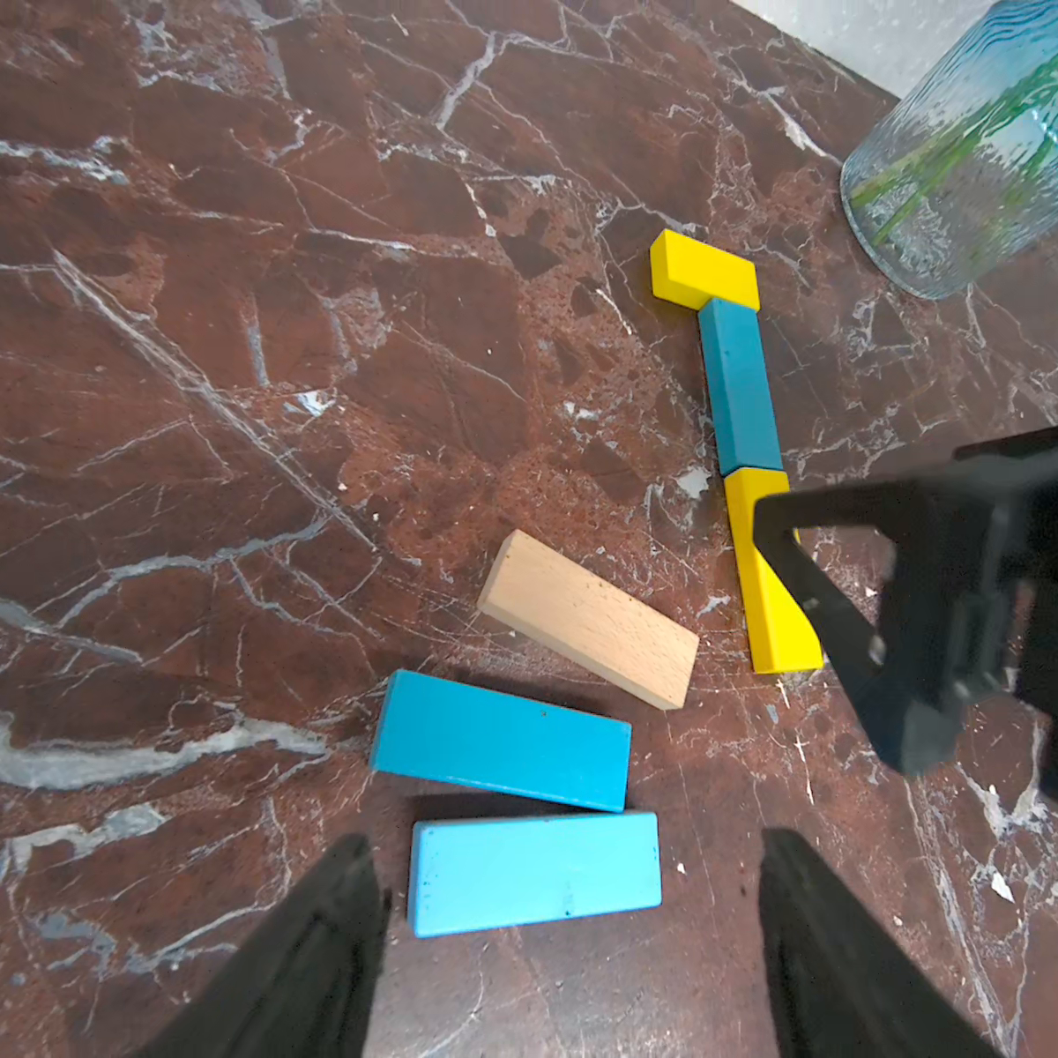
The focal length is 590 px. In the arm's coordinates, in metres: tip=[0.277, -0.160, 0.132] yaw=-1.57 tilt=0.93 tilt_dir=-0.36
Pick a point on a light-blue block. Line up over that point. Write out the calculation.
Light-blue block: at (497, 872)
Where the gripper would land: (417, 819)
Error right in the image ≈ 0.026 m
Error up in the image ≈ -0.015 m
Image right, in the arm's axes = (cos(yaw), sin(yaw)) = (cos(-1.57), sin(-1.57)) = (0.001, -1.000)
Image up, in the arm's axes = (-sin(yaw), cos(yaw)) = (1.000, 0.001)
Move = error right × image right + error up × image up = 0.026 × (0.001, -1.000) + (-0.015) × (1.000, 0.001) = (-0.015, -0.026) m
Target = tip + move = (0.277, -0.160) + (-0.015, -0.026) = (0.262, -0.186) m
Distance to move = √((-0.015)² + (-0.026)²) = 0.030 m
Lined up before moving (within 0.02 m)? 0.030 ≥ 0.02, so no
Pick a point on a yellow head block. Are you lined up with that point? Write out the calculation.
Yellow head block: at (697, 273)
Where the gripper would land: (417, 819)
Error right in the image ≈ 0.122 m
Error up in the image ≈ 0.244 m
Image right, in the arm's axes = (cos(yaw), sin(yaw)) = (cos(-1.57), sin(-1.57)) = (0.001, -1.000)
Image up, in the arm's axes = (-sin(yaw), cos(yaw)) = (1.000, 0.001)
Move = error right × image right + error up × image up = 0.122 × (0.001, -1.000) + 0.244 × (1.000, 0.001) = (0.244, -0.122) m
Target = tip + move = (0.277, -0.160) + (0.244, -0.122) = (0.521, -0.282) m
Distance to move = √(0.244² + (-0.122)²) = 0.273 m
Lined up (within 0.02 m)? 0.273 ≥ 0.02, so no
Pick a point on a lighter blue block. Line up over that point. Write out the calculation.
Lighter blue block: at (744, 420)
Where the gripper would land: (417, 819)
Error right in the image ≈ 0.145 m
Error up in the image ≈ 0.167 m
Image right, in the arm's axes = (cos(yaw), sin(yaw)) = (cos(-1.57), sin(-1.57)) = (0.001, -1.000)
Image up, in the arm's axes = (-sin(yaw), cos(yaw)) = (1.000, 0.001)
Move = error right × image right + error up × image up = 0.145 × (0.001, -1.000) + 0.167 × (1.000, 0.001) = (0.167, -0.145) m
Target = tip + move = (0.277, -0.160) + (0.167, -0.145) = (0.444, -0.305) m
Distance to move = √(0.167² + (-0.145)²) = 0.221 m
Lined up before moving (within 0.02 m)? 0.221 ≥ 0.02, so no
